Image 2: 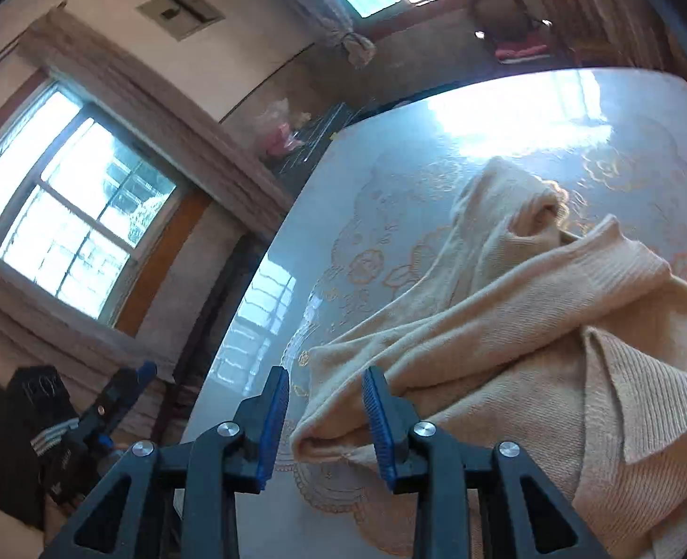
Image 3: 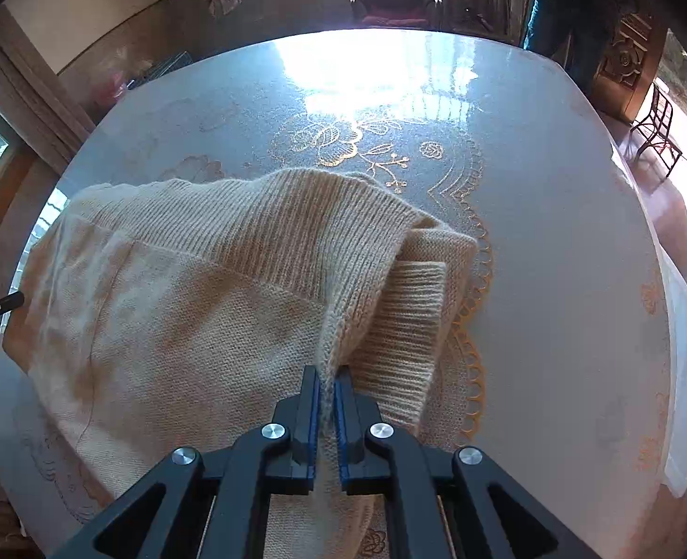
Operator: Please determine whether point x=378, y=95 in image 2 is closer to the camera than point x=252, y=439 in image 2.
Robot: no
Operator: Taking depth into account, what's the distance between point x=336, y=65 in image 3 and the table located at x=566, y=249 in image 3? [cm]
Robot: 38.6
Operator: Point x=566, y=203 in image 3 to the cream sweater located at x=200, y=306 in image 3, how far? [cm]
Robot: 31.0
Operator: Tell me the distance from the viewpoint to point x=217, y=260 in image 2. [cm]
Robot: 156.6
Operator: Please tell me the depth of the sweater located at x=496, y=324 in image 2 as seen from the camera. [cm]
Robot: 16.0
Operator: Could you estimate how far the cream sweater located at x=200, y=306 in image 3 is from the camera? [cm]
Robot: 14.9
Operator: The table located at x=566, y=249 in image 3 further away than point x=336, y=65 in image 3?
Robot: no
